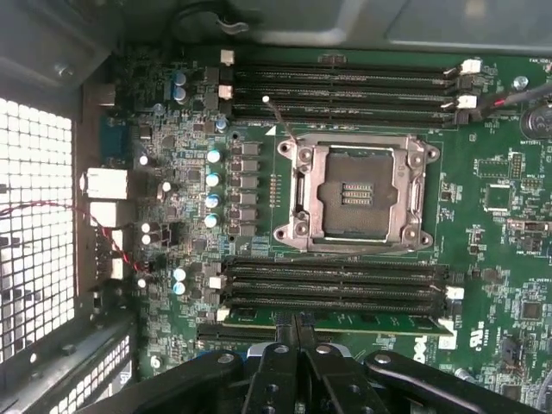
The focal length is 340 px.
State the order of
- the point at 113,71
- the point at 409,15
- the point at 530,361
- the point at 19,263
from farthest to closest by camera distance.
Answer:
the point at 530,361, the point at 113,71, the point at 409,15, the point at 19,263

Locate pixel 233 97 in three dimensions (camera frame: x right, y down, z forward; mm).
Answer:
(-26, -69, 208)

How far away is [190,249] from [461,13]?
0.205 m

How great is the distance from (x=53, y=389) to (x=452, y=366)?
235 mm

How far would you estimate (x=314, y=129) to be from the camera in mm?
218

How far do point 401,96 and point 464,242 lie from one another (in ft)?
0.341

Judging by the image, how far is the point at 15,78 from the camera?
0.143 metres

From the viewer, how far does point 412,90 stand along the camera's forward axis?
212 millimetres

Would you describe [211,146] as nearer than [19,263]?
No

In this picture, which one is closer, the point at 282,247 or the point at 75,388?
the point at 75,388

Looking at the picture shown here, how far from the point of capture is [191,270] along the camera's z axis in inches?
8.99

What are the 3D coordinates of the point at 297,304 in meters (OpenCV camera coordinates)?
(0.015, 0.062, 0.225)

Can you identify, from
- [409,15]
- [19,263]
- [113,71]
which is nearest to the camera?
[19,263]

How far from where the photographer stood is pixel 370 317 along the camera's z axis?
0.718 ft

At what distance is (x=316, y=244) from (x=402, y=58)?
13.0 cm

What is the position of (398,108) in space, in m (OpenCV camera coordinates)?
(0.078, -0.065, 0.214)

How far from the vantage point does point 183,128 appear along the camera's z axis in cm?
22.1

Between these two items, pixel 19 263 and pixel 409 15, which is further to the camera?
pixel 409 15

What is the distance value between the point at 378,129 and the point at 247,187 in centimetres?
9.2

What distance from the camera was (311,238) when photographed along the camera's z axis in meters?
0.222

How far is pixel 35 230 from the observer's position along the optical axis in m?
0.162

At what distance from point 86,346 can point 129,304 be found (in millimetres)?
48

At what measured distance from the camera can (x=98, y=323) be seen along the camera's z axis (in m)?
0.211
